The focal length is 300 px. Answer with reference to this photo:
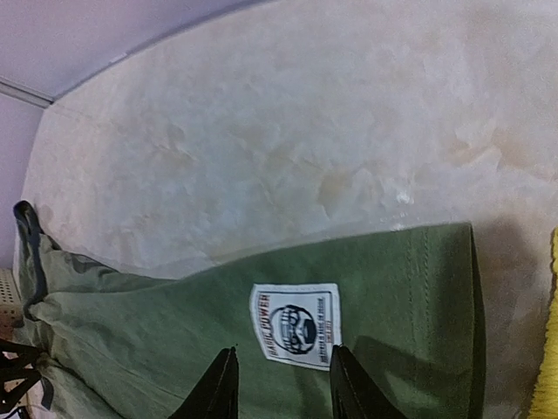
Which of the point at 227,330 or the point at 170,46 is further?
the point at 170,46

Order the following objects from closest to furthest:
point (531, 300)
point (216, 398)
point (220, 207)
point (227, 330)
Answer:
point (216, 398)
point (531, 300)
point (227, 330)
point (220, 207)

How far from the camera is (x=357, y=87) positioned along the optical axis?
0.465 ft

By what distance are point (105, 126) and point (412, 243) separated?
320 millimetres

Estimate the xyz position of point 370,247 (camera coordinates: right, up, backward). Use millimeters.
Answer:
(35, -15, -110)

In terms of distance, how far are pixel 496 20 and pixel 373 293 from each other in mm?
153

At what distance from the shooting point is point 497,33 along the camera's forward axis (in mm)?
105

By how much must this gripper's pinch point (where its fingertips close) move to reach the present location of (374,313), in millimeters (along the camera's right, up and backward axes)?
(34, 13, -11)

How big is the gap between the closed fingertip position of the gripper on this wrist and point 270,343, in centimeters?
3.4

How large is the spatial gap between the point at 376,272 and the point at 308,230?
4.5 cm

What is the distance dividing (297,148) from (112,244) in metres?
0.185

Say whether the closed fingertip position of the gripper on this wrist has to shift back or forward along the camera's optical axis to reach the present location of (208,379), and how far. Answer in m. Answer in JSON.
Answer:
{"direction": "back", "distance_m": 0.022}

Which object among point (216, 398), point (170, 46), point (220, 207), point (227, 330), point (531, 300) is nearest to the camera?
point (216, 398)

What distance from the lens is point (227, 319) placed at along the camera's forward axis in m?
0.139

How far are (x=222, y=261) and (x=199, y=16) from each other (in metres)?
0.234

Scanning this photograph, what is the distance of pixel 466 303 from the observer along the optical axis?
0.281 feet

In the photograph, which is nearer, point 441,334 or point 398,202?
point 441,334

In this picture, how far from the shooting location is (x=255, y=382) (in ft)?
0.430

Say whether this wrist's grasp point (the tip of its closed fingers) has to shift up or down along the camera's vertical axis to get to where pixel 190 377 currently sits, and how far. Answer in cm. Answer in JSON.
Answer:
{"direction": "down", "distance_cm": 4.9}

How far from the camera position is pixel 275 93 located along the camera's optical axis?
0.548ft

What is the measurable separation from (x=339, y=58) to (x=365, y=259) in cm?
11.0

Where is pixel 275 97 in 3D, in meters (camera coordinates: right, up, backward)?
(-0.003, 0.065, -0.167)

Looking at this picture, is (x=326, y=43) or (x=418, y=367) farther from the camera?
(x=326, y=43)

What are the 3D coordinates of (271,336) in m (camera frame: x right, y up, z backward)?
(-0.004, -0.057, -0.125)

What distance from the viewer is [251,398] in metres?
0.130

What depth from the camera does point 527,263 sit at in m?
0.090

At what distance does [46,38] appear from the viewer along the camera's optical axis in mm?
286
